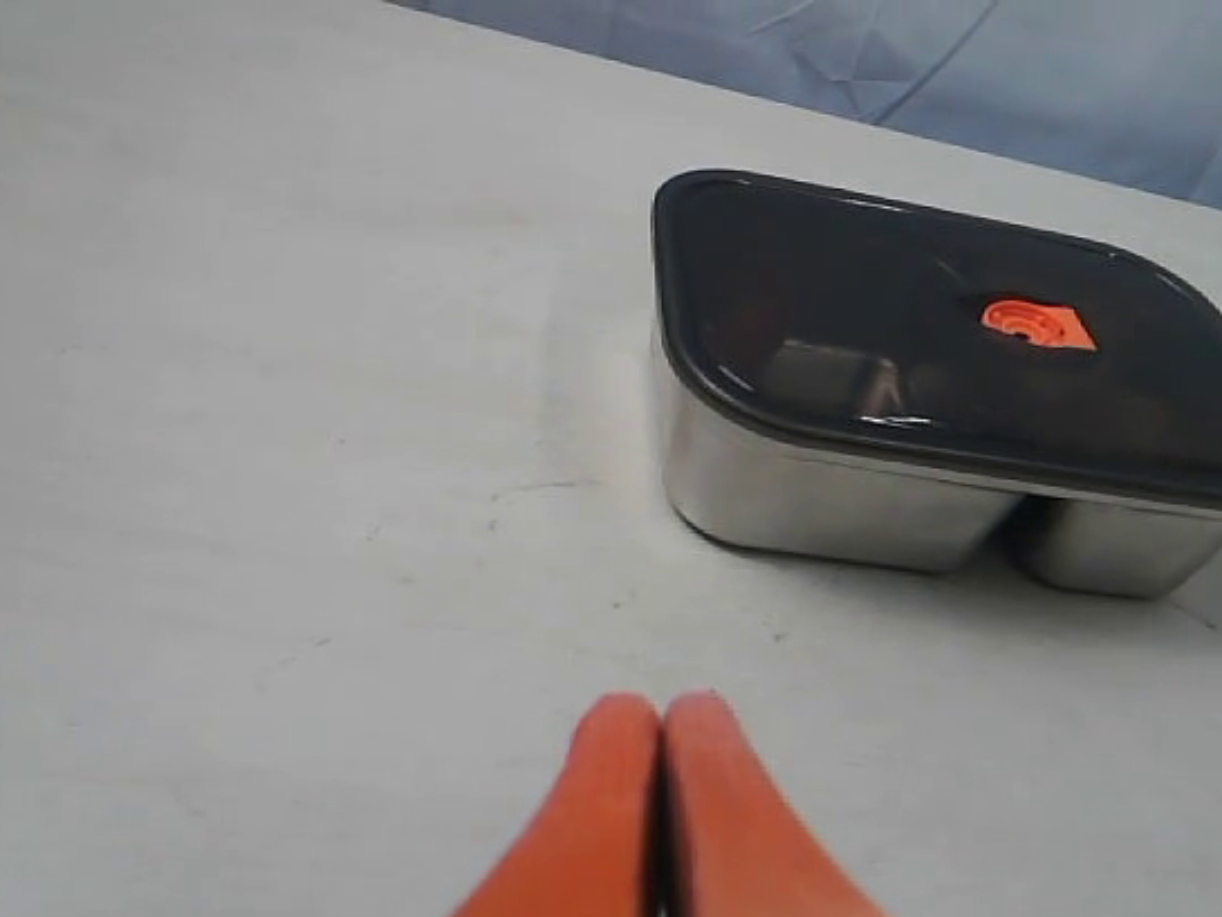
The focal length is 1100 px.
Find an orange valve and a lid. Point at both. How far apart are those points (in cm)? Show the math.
Orange valve: at (1045, 326), depth ≈ 38.7 cm
Lid: at (853, 323), depth ≈ 35.7 cm
Difference in the image plane ≈ 7.3 cm
Depth difference = 38.7 − 35.7 = 3.0 cm
Straight-line distance = √(difference in the image plane² + depth difference²) = √(7.3² + 3.0²) = 7.9 cm
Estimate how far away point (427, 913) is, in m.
0.253
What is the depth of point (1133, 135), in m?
0.738
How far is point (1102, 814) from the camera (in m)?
0.321
